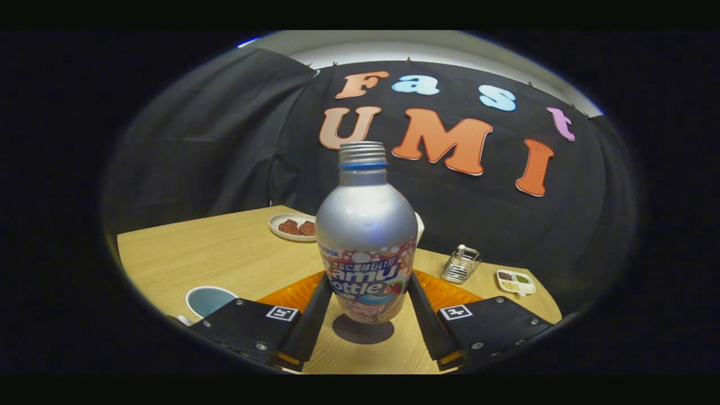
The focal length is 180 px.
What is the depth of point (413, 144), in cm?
69.2
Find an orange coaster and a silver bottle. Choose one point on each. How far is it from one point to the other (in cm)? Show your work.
Orange coaster: pixel (292, 297), depth ≈ 9.8 cm
Silver bottle: pixel (366, 236), depth ≈ 9.2 cm
Gap across the image ≈ 6.8 cm
Depth gap = 9.8 − 9.2 = 0.6 cm
Total distance = √(gap across the image² + depth gap²) = √(6.8² + 0.6²) = 6.8 cm
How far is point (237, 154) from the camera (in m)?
0.678
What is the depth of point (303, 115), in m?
0.788
